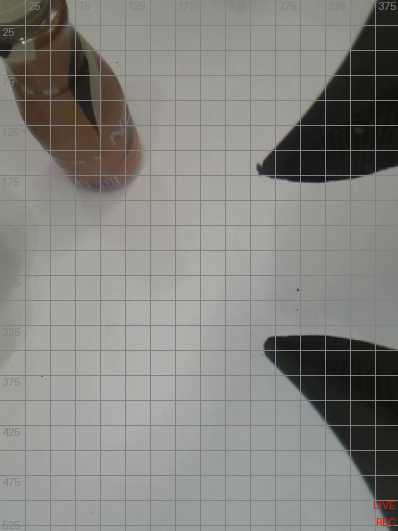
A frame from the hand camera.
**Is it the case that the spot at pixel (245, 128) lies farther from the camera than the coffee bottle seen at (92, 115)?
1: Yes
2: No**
1

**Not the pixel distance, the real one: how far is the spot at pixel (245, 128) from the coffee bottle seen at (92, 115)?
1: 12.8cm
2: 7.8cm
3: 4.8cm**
1

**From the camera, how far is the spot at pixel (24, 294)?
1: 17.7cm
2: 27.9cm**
2

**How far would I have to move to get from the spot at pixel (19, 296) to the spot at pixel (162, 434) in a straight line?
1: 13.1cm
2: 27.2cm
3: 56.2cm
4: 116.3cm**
1

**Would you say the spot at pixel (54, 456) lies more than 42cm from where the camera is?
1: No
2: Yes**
1

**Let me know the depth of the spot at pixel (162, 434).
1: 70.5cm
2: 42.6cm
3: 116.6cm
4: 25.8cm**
4

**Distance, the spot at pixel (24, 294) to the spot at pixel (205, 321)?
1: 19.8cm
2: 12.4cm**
2

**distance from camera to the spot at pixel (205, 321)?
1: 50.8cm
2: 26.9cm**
2

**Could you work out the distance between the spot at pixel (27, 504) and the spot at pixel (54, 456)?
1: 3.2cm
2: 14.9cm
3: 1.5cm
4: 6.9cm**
1

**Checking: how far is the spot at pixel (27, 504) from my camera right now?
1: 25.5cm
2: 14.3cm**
1

